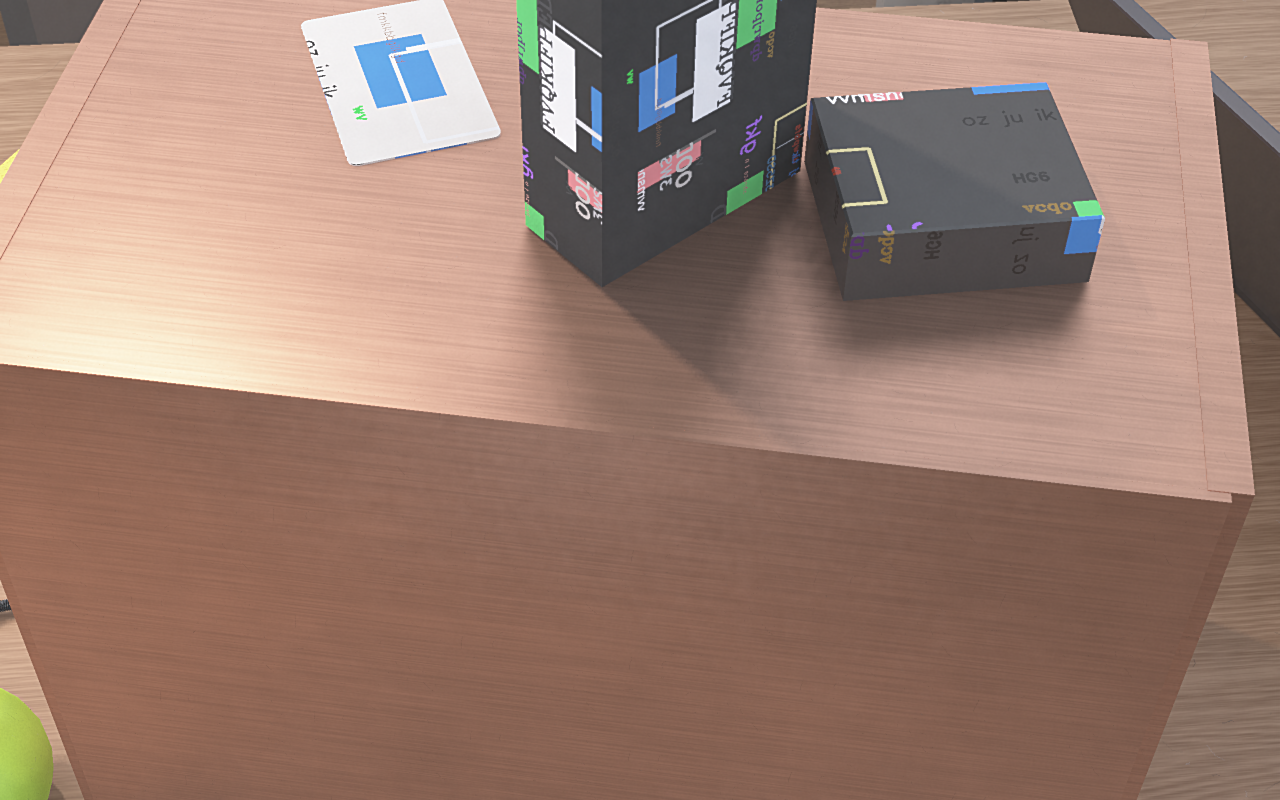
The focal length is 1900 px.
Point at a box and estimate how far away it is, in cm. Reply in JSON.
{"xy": [950, 191], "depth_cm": 60.0}
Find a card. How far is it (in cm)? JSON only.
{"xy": [398, 81], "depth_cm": 67.9}
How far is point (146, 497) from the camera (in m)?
0.62
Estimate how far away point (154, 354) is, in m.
0.59
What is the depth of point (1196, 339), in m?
0.60
